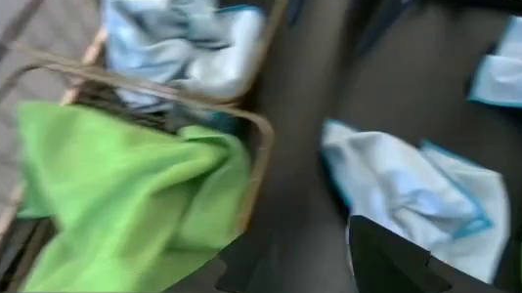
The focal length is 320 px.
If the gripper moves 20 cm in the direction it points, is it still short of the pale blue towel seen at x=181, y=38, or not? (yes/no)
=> Yes
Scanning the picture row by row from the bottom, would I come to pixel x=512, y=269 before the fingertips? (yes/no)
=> Yes
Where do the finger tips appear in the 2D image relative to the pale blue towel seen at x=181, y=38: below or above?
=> Below
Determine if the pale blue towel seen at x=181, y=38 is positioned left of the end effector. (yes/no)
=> Yes
